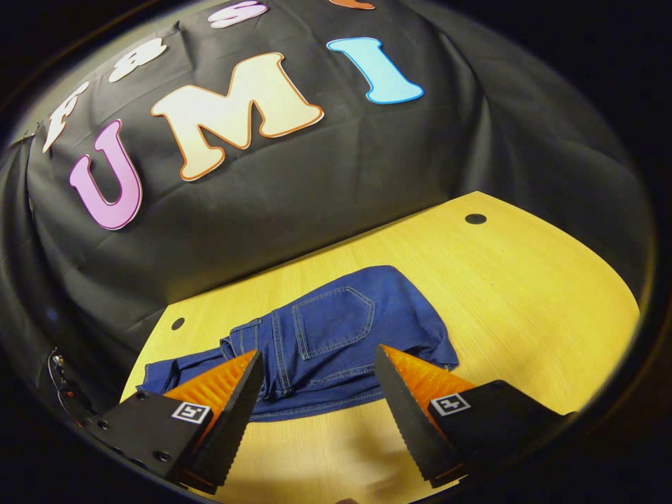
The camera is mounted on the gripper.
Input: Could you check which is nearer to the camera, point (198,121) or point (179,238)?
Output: Point (198,121).
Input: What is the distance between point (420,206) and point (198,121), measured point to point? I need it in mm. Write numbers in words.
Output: Six hundred fifty-three millimetres.
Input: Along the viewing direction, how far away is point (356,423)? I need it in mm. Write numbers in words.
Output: Two hundred four millimetres.
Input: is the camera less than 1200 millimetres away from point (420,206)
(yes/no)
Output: Yes.
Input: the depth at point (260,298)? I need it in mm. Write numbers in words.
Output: Five hundred twenty-five millimetres.
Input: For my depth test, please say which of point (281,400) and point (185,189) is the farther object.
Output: Point (185,189).
